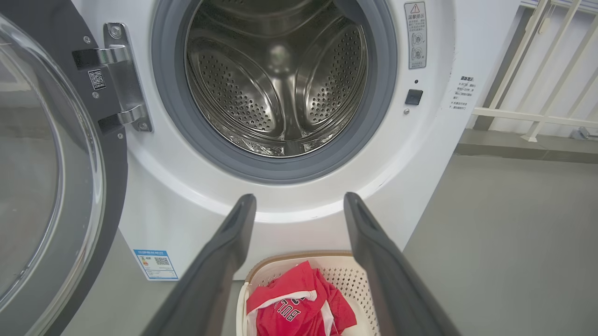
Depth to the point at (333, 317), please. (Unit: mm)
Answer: 478 mm from the camera.
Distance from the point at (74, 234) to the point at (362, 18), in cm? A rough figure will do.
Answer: Approximately 45 cm.
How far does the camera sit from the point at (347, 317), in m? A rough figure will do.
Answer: Maybe 0.49 m.
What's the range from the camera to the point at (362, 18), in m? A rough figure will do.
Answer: Somewhere near 0.30 m.
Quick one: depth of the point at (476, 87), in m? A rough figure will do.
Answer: Depth: 0.34 m.
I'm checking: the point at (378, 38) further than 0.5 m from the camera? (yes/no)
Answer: No.
